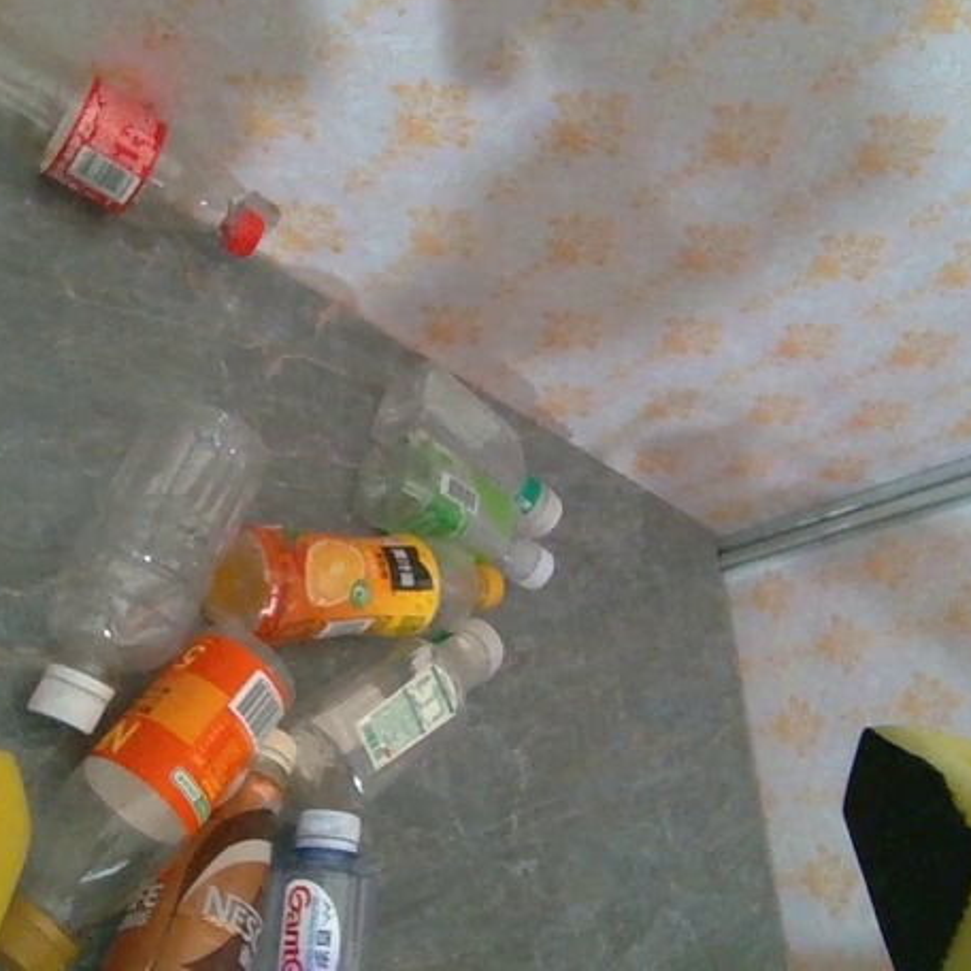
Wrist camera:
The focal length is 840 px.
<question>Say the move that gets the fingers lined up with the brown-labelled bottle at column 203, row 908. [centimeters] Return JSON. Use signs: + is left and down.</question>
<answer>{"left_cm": 9.4, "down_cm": 24.3}</answer>
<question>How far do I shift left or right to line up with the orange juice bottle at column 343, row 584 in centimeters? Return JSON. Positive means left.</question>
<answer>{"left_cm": 4.8}</answer>
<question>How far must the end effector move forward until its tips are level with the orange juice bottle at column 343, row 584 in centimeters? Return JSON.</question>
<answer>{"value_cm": 30.9}</answer>
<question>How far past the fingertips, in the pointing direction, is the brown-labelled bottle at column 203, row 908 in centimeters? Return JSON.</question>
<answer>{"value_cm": 15.8}</answer>
